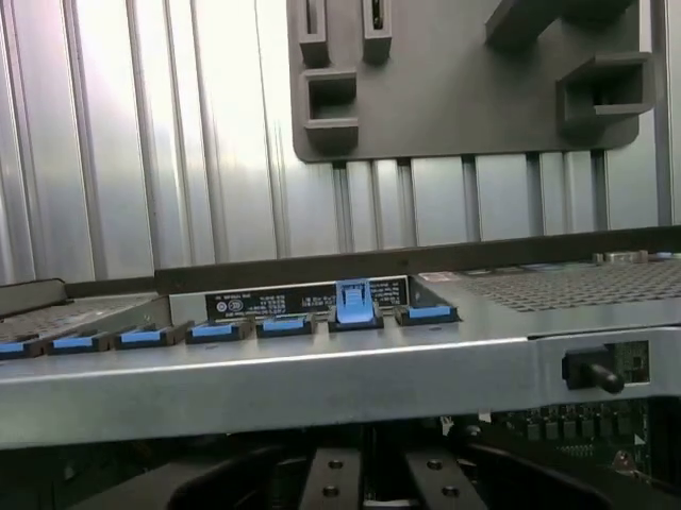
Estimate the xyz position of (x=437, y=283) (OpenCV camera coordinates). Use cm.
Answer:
(4.7, 1.1, 19.8)

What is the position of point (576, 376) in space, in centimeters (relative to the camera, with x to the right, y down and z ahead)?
(5.3, 2.6, 9.4)

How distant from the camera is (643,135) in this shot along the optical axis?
0.835 feet

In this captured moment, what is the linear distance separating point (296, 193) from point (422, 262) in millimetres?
88

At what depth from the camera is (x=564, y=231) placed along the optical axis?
0.257 meters

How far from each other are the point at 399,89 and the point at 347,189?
68mm

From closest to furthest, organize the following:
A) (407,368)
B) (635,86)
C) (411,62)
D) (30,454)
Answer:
(407,368)
(30,454)
(635,86)
(411,62)

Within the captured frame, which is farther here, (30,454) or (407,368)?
(30,454)

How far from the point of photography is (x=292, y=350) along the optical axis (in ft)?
0.334

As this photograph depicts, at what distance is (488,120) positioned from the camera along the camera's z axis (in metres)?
0.252

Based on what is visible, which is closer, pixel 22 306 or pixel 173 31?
pixel 22 306

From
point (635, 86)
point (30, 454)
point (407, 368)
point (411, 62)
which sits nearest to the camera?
point (407, 368)

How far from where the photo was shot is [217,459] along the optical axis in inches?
3.46

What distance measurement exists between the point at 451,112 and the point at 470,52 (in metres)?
0.037

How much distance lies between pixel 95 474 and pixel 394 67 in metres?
0.261

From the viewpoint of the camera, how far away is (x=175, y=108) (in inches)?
10.21

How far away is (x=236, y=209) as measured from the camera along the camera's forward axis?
26.1 centimetres

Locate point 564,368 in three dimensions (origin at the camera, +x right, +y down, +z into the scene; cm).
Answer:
(5.1, 2.4, 9.4)

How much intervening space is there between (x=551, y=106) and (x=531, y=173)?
0.041 metres

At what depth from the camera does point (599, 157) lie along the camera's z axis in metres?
0.257

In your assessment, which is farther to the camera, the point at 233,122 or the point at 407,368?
the point at 233,122

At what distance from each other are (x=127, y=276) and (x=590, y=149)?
29.7 centimetres

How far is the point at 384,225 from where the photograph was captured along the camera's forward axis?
0.855ft
